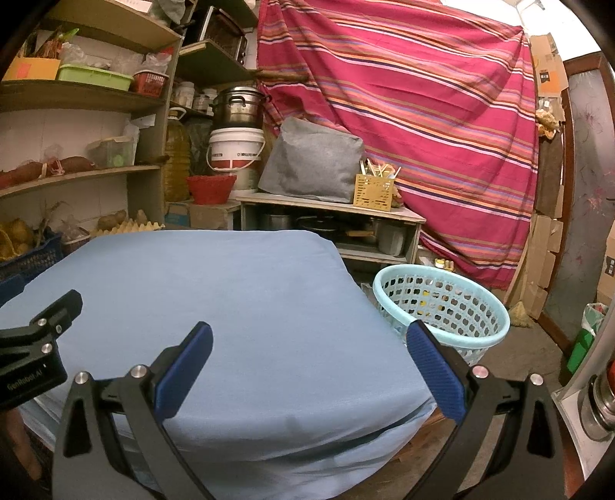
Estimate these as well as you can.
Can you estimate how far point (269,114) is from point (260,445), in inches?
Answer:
Approximately 57.1 inches.
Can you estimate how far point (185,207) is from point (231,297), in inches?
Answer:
Approximately 29.0 inches.
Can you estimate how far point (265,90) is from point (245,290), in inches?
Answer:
Approximately 52.4 inches.
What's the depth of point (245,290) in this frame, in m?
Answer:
About 0.358 meters from the camera.
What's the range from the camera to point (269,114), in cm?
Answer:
Estimated at 120.7 centimeters.
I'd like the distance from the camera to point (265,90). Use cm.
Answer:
Depth: 117.6 centimeters.
